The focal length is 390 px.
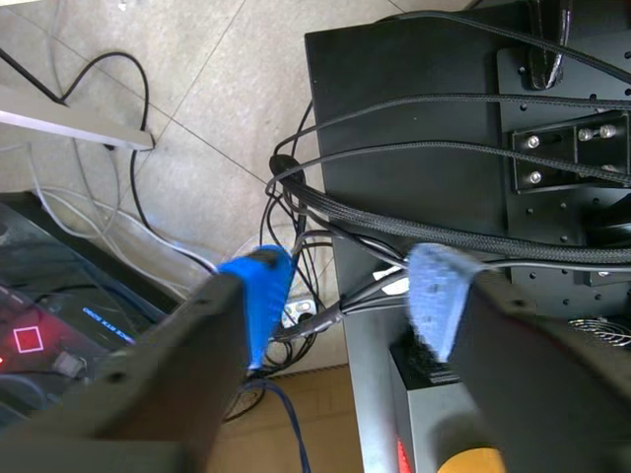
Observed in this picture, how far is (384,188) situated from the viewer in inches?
14.10

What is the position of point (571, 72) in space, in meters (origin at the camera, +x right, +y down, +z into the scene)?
(0.219, -0.150, 0.332)

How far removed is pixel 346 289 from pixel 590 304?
0.238m

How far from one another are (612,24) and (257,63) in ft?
2.213

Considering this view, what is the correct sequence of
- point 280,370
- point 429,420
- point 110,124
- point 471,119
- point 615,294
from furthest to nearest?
point 280,370 → point 110,124 → point 615,294 → point 471,119 → point 429,420

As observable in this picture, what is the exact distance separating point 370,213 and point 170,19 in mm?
763

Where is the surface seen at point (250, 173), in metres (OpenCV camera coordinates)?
(-0.154, -0.161, 0.885)

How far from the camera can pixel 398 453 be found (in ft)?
1.311

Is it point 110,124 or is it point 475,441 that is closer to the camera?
point 475,441

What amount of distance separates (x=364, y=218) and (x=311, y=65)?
0.144 metres

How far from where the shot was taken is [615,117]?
12.47 inches

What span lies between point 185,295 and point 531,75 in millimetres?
818

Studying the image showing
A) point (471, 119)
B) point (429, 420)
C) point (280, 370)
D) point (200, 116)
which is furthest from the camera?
point (280, 370)

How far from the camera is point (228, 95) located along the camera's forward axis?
2.808 feet

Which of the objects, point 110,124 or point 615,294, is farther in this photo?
point 110,124

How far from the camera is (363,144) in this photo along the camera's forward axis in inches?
13.86

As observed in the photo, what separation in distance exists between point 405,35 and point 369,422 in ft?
1.222

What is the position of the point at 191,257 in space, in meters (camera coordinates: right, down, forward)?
(-0.299, 0.031, 0.916)

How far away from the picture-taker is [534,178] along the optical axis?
0.336 m

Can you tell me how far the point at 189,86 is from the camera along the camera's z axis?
2.799ft

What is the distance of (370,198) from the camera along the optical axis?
360mm

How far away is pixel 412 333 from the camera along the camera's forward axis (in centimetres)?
38.0

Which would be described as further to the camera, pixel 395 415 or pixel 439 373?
pixel 395 415
